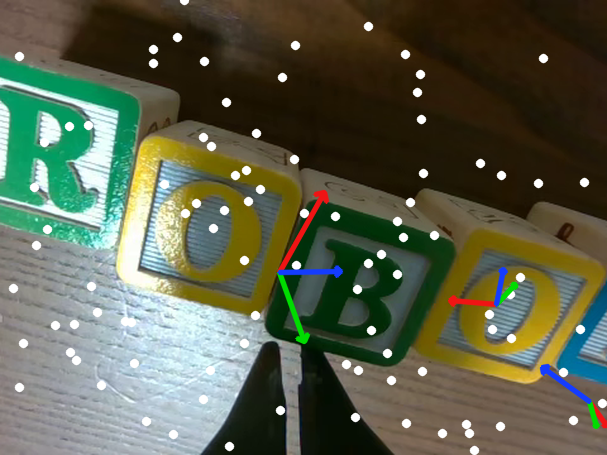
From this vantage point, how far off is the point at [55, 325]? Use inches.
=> 4.5 inches
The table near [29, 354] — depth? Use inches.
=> 4.6 inches
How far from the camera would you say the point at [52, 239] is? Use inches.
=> 4.2 inches
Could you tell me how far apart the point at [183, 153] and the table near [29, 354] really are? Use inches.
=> 3.6 inches
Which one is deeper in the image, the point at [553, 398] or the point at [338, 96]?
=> The point at [553, 398]
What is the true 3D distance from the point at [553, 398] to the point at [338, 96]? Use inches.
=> 4.4 inches
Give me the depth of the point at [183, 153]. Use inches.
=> 2.8 inches
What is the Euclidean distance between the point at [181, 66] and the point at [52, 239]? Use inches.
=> 2.3 inches
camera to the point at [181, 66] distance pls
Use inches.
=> 3.7 inches
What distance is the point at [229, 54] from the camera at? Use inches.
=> 3.7 inches
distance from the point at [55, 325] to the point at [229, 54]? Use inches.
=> 3.5 inches
